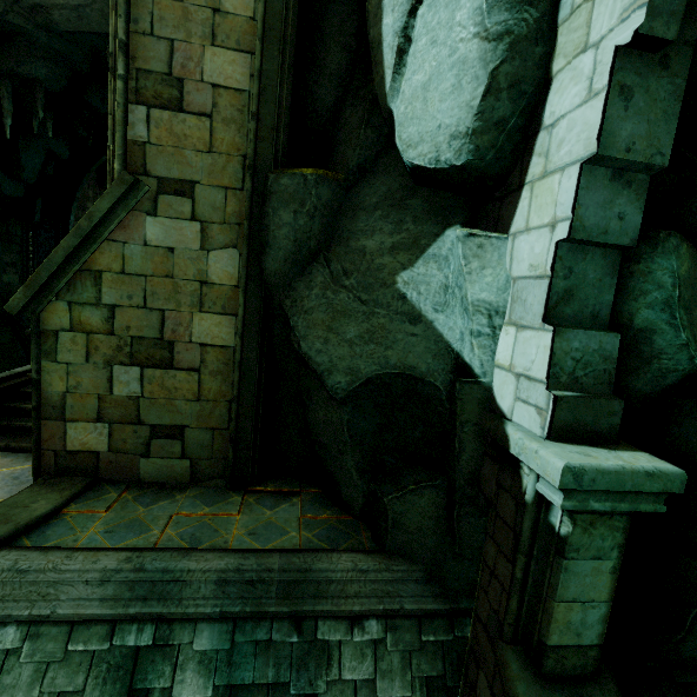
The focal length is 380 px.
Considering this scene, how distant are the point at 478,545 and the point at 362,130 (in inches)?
202

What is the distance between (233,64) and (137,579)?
5993mm

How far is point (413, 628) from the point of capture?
398 cm

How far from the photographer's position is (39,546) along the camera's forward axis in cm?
398

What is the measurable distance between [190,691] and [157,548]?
1.34m

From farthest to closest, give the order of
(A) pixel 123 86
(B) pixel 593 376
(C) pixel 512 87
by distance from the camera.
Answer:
(A) pixel 123 86 → (C) pixel 512 87 → (B) pixel 593 376

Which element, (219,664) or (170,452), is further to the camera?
(170,452)

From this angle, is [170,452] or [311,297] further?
[170,452]

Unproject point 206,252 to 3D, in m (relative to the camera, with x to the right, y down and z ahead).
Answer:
(-1.88, -1.28, 5.02)

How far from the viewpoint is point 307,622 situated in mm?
3863

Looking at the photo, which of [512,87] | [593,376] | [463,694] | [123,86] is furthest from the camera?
[123,86]

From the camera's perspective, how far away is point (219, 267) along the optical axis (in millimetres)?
5067

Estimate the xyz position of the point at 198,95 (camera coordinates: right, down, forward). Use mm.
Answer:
(-1875, -3160, 4728)

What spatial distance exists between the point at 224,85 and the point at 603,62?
419 cm

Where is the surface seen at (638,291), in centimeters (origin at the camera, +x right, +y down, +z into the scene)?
(243, -48, 312)

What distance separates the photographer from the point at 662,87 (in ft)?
8.42

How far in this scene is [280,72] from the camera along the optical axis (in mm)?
4800

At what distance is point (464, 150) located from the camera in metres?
3.47

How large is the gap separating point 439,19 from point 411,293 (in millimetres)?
2604

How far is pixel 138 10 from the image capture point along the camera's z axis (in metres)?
4.51

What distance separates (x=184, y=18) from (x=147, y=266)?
9.92 ft

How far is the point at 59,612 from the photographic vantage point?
358cm
